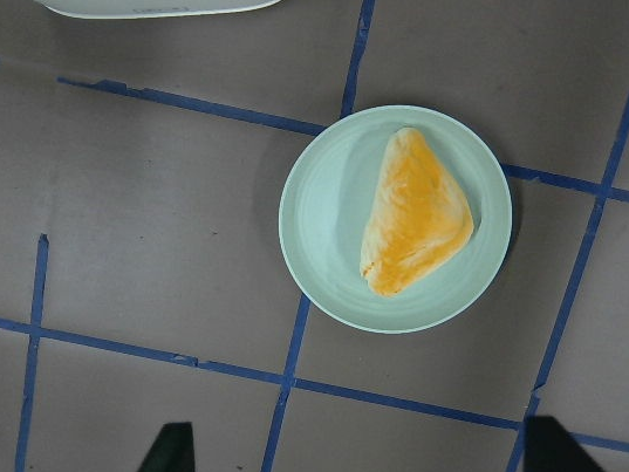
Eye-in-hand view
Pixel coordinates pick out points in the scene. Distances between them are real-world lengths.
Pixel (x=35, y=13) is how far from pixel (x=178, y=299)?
About 275 mm.
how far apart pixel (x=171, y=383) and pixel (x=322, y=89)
About 314 mm.
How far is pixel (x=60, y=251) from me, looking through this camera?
About 502 mm.
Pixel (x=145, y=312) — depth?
About 514 mm.
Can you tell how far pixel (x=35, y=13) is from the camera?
About 456 mm.
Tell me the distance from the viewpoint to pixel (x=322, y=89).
About 464 mm.
